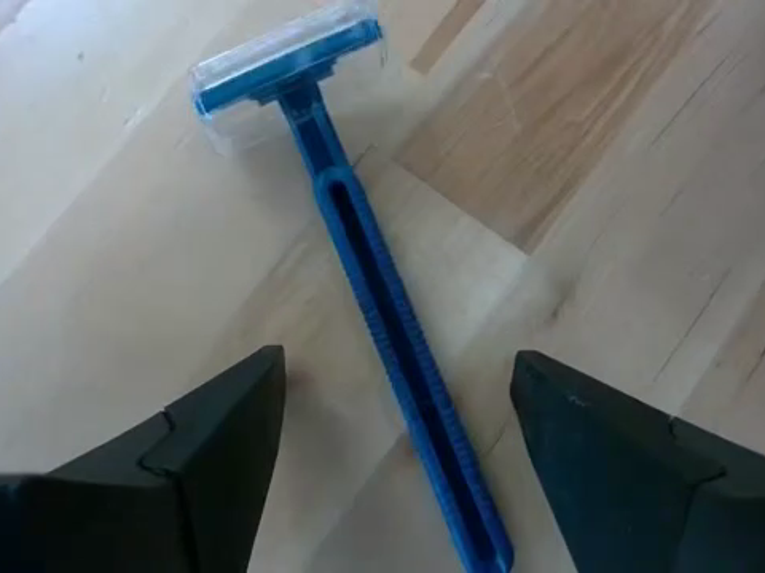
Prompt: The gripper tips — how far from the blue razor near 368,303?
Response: 1.8 centimeters

